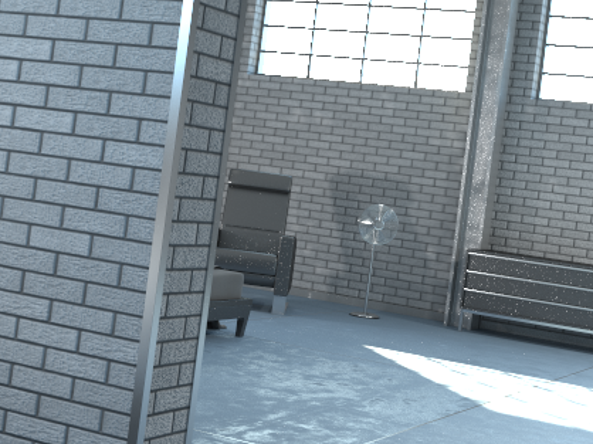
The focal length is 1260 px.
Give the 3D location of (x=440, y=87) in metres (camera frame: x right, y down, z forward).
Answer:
(1.30, -1.21, 11.26)

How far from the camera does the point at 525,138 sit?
1069 centimetres

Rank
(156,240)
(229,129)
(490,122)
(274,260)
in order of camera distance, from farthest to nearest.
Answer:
1. (490,122)
2. (274,260)
3. (229,129)
4. (156,240)

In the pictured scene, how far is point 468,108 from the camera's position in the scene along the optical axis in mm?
10930

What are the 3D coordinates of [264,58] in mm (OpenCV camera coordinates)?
(-308, -1576, 12089)

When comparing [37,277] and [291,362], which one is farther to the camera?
[291,362]

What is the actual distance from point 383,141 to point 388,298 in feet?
4.62

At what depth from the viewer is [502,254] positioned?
10.2 metres

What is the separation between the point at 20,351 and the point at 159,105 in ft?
2.90

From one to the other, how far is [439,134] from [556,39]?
1.31m

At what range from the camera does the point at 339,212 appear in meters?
11.5

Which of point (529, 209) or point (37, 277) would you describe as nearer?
point (37, 277)

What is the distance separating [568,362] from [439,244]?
2.12m

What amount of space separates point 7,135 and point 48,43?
320 millimetres

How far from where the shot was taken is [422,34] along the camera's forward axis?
1133 centimetres

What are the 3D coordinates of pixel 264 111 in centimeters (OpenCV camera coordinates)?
(-30, -105, 1185)

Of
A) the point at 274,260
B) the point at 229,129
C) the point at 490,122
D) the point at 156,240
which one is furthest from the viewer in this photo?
the point at 490,122

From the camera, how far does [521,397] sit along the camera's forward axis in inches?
288

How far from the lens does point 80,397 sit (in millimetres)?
3791

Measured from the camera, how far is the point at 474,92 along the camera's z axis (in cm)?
1060

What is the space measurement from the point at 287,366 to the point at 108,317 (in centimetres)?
370

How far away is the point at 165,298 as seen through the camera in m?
3.73
